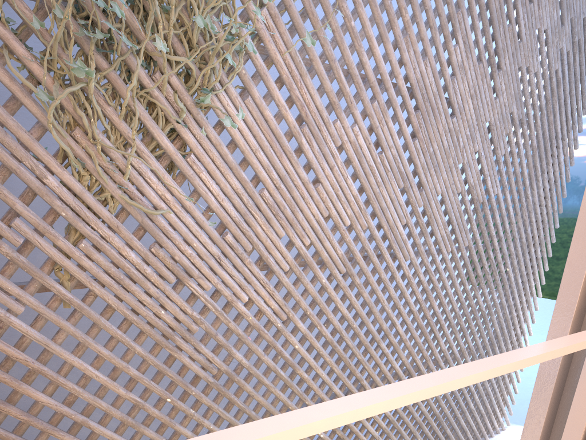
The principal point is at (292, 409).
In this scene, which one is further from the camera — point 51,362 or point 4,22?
point 51,362

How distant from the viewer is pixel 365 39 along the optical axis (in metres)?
3.35

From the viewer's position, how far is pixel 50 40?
1248 mm

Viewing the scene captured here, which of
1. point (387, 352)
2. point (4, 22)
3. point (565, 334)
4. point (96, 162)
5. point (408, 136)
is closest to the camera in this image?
point (565, 334)

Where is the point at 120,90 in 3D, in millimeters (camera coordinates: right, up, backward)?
(-514, 948, -1401)

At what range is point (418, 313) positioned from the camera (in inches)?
112

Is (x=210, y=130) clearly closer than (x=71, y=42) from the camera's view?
No

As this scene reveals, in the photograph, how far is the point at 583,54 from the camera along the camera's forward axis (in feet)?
10.4

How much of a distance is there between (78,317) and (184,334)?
1.25 ft

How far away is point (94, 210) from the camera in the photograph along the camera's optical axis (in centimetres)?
146

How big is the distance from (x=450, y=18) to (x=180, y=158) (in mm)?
1667

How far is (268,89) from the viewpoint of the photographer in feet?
5.69

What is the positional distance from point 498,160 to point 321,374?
72.2 inches

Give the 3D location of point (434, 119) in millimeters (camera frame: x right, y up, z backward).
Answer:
(711, 1461, -2374)

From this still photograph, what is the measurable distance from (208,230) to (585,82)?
329 centimetres

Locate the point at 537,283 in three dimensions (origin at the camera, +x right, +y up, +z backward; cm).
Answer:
(204, 105, -392)

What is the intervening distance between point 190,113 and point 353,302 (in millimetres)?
1156

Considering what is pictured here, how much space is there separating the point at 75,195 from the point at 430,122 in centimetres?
182

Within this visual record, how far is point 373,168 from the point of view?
2202mm

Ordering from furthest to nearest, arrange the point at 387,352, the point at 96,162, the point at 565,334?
the point at 387,352 → the point at 96,162 → the point at 565,334

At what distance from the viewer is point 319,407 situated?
259 mm

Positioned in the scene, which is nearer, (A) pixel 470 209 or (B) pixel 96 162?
(B) pixel 96 162

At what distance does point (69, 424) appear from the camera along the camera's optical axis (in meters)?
3.07
